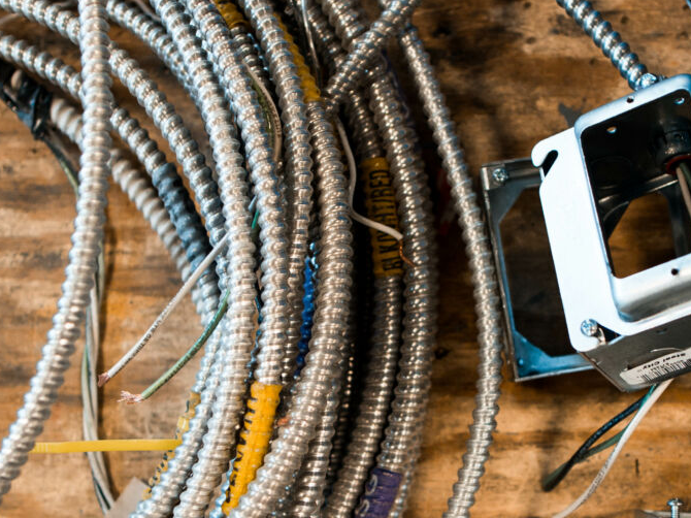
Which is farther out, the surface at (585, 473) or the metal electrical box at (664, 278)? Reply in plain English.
Looks like the surface at (585, 473).

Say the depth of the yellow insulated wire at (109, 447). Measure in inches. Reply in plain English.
Around 19.1 inches.

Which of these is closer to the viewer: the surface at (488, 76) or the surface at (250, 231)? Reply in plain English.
Pretty sure it's the surface at (250, 231).

